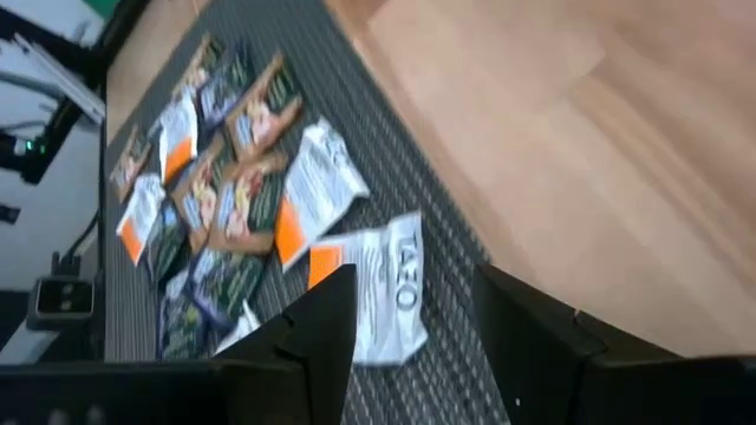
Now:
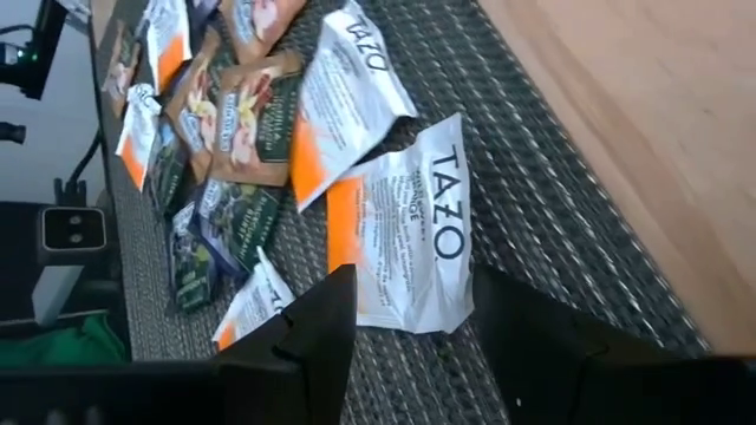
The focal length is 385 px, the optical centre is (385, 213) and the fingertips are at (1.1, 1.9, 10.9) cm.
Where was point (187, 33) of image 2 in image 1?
[195, 137]
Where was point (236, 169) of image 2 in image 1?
[229, 241]
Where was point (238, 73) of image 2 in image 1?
[236, 168]
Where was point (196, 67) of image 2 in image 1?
[201, 163]
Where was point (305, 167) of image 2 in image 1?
[287, 236]
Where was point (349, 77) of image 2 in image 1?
[321, 171]
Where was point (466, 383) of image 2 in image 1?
[404, 403]
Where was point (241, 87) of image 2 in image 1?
[238, 178]
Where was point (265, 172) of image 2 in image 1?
[253, 242]
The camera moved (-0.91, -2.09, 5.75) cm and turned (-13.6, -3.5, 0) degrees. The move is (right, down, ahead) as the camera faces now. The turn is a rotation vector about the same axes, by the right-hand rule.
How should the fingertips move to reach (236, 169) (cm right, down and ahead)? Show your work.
Same point in image 1: (229, 241)
Lens distortion: small
Without the rotation = (229, 241) rotated by (13.6, 3.5, 0) degrees = (254, 149)
Parallax in y = 149 - 169 = -20 px
Pixels from centre = 149 - 213 = -64 px
Depth = (focal length * move down - pixels from centre * move ahead) / parallax = (385 * (-2.09) - (-64) * 5.75) / (-20) = (-804.65 - (-368)) / (-20) = -436.65 / (-20) = 21.8 cm
Right of the camera = (x - centre x) * depth / focal length = (236 - 385) * 21.8 / 385 = -8.4 cm
Down from the camera = (y - centre y) * depth / focal length = (169 - 213) * 21.8 / 385 = -2.5 cm
From the fingertips = (right, down, depth) - fingertips = (-8.4, -2.5, 21.8) - (1.1, 1.9, 10.9) = (-9.5, -4.4, 10.9) cm
Between the fingers? no
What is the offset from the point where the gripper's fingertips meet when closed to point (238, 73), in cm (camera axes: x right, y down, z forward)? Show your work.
Same point in image 1: (236, 168)
Lens distortion: small
Without the rotation = (236, 168) rotated by (13.6, 3.5, 0) degrees = (255, 73)
Parallax in x = 255 - 238 = 17 px
Pixels from centre = 255 - 385 = -130 px
Depth = (focal length * move right - pixels from centre * move ahead) / parallax = (385 * (-0.91) - (-130) * 5.75) / 17 = (-350.35 - (-747.5)) / 17 = 397.15 / 17 = 23.4 cm
Right of the camera = (x - centre x) * depth / focal length = (238 - 385) * 23.4 / 385 = -8.9 cm
Down from the camera = (y - centre y) * depth / focal length = (73 - 213) * 23.4 / 385 = -8.5 cm
From the fingertips = (right, down, depth) - fingertips = (-8.9, -8.5, 23.4) - (1.1, 1.9, 10.9) = (-10.0, -10.4, 12.5) cm
Between the fingers? no
